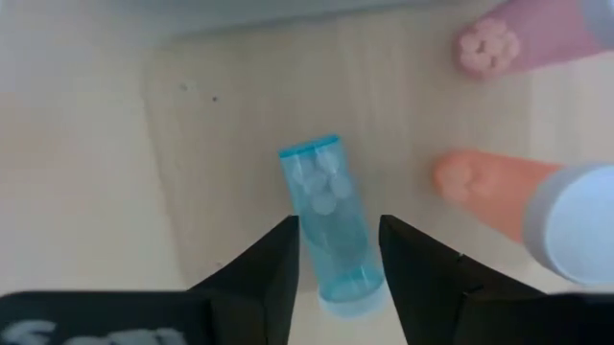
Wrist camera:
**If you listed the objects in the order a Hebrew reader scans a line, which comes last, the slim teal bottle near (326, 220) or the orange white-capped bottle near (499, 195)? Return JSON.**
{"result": "the slim teal bottle"}

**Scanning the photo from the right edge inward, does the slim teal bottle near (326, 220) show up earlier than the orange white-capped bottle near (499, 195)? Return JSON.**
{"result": "no"}

